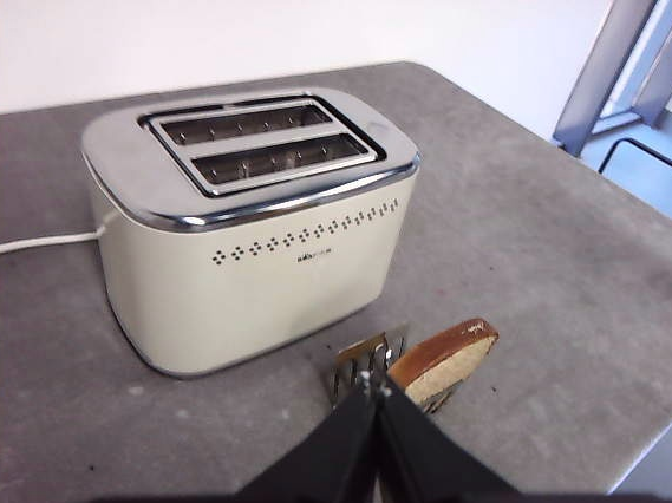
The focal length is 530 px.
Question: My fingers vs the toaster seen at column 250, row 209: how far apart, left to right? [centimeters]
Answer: 8.3 left

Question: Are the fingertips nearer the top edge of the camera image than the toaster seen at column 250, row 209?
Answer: no

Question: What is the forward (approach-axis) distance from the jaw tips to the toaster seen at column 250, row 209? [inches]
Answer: 9.3

